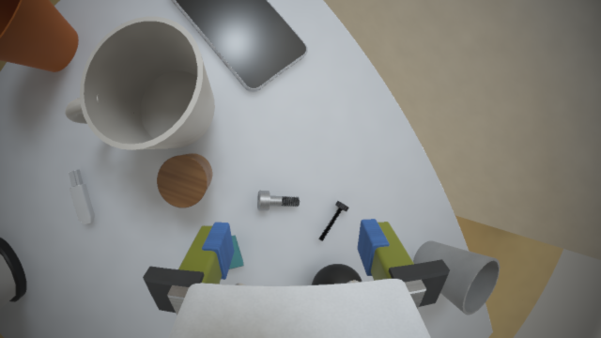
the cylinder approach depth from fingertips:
0.05 metres
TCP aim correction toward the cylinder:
0.08 metres left, 0.01 metres up
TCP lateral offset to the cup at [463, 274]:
0.18 metres right
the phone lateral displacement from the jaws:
0.04 metres left
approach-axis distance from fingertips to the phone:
0.14 metres
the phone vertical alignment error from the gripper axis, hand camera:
0.12 metres up
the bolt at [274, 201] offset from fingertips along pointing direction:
0.10 metres
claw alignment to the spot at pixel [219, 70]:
0.07 metres left, 0.09 metres up
